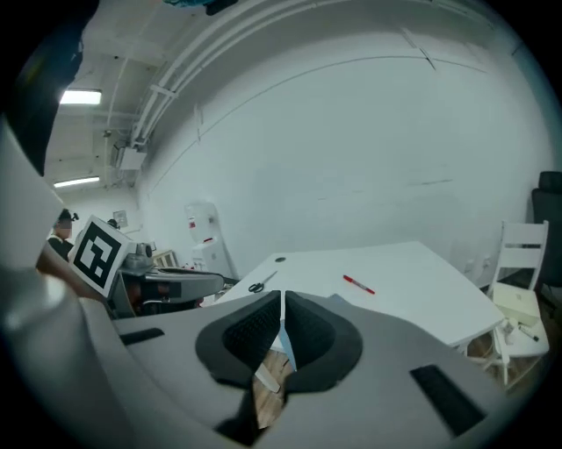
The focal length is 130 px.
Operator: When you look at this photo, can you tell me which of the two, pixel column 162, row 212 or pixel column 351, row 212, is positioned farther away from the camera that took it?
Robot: pixel column 162, row 212
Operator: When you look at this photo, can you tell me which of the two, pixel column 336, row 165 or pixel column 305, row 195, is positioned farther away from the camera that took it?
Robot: pixel column 305, row 195
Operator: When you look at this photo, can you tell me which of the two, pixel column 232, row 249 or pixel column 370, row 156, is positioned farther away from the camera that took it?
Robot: pixel column 232, row 249
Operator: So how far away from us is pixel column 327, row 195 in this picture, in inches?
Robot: roughly 35.1 inches
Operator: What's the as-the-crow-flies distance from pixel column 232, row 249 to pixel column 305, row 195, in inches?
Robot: roughly 38.5 inches
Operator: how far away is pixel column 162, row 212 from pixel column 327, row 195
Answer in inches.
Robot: roughly 116.2 inches
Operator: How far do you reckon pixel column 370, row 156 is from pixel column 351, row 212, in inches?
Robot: roughly 15.7 inches
